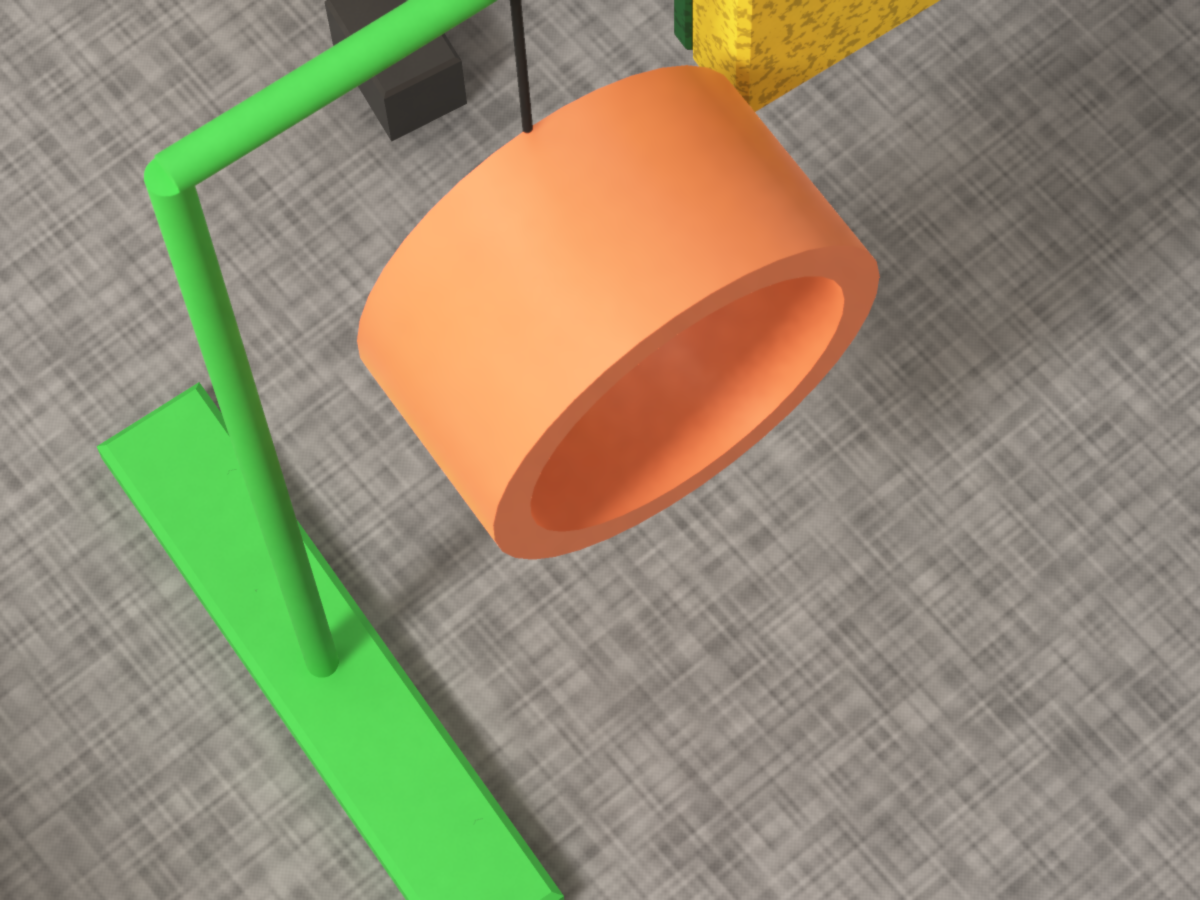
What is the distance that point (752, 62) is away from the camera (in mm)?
659

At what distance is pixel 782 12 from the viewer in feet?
2.126

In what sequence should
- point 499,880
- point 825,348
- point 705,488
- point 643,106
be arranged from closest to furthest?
point 643,106 → point 825,348 → point 499,880 → point 705,488

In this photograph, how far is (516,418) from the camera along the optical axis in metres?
0.618

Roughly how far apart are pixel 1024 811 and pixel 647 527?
115mm

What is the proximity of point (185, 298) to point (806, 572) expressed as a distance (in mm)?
255

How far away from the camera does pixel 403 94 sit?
2.740 feet

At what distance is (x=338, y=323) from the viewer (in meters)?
0.835

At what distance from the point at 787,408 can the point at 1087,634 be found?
0.479 ft

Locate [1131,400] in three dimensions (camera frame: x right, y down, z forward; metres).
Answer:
(0.133, -0.012, 0.822)

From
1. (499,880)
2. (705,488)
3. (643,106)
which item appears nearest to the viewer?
(643,106)

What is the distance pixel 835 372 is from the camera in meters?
0.827

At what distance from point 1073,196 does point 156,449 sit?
0.241m

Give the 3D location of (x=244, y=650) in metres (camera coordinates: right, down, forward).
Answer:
(-0.085, 0.048, 0.790)

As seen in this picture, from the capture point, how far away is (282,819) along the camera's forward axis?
0.786m

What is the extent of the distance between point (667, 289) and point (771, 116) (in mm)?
254

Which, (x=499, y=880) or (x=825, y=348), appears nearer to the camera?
(x=825, y=348)

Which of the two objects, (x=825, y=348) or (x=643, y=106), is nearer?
(x=643, y=106)

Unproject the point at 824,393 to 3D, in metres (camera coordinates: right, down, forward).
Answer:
(0.056, -0.014, 0.825)

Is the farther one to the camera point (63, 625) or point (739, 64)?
point (63, 625)

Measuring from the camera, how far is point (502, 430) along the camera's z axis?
620 mm

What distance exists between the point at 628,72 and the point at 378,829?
0.708 feet

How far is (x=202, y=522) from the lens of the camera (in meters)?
0.803
